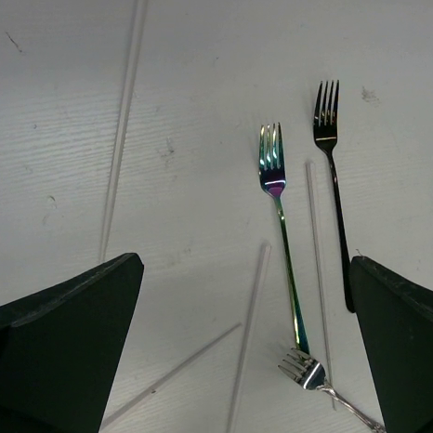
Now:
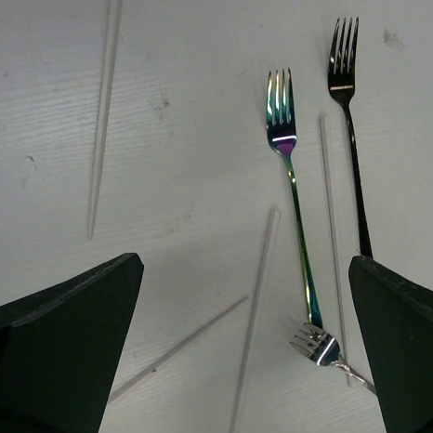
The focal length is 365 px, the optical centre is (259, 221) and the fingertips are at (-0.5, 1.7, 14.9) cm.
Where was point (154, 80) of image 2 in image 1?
[162, 131]
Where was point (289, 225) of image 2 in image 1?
[278, 258]
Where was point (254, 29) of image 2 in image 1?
[249, 88]
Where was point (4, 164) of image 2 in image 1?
[29, 202]
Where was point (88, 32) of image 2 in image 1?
[107, 92]
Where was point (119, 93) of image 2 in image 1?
[131, 142]
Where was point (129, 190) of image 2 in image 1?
[137, 226]
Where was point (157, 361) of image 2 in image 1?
[157, 383]
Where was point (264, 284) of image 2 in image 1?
[255, 312]
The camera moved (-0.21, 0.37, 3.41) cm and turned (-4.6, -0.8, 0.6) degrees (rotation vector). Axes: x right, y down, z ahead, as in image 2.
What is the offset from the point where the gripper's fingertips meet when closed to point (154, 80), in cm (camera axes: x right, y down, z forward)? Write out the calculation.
Match in image 1: (162, 131)
Lens distortion: small
Corrected for the turn = (162, 131) rotated by (4.6, 0.8, -0.6) degrees = (164, 101)
Parallax in y = 101 - 80 = 21 px
Pixels from centre = 101 - 221 = -120 px
Depth = (focal length * move down - pixels from centre * move ahead) / parallax = (365 * 0.37 - (-120) * 3.41) / 21 = (135.05 - (-409.2)) / 21 = 544.25 / 21 = 25.9 cm
Right of the camera = (x - centre x) * depth / focal length = (154 - 259) * 25.9 / 365 = -7.5 cm
Down from the camera = (y - centre y) * depth / focal length = (80 - 221) * 25.9 / 365 = -10.0 cm
From the fingertips = (right, down, depth) - fingertips = (-7.5, -10.0, 25.9) - (-0.5, 1.7, 14.9) = (-7.0, -11.7, 11.0) cm
Is that point where the fingertips would close? no
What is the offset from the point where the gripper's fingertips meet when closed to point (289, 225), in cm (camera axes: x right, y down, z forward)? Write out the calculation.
Match in image 1: (278, 258)
Lens distortion: small
Corrected for the turn = (278, 258) rotated by (4.6, 0.8, -0.6) degrees = (283, 228)
Parallax in x = 283 - 289 = -6 px, too small to triangulate
Estimated depth ~ 28.9 cm
Right of the camera = (x - centre x) * depth / focal length = (289 - 259) * 28.9 / 365 = 2.4 cm
Down from the camera = (y - centre y) * depth / focal length = (225 - 221) * 28.9 / 365 = 0.3 cm
From the fingertips = (right, down, depth) - fingertips = (2.4, 0.3, 28.9) - (-0.5, 1.7, 14.9) = (2.9, -1.4, 14.0) cm
Is that point where the fingertips would close? no
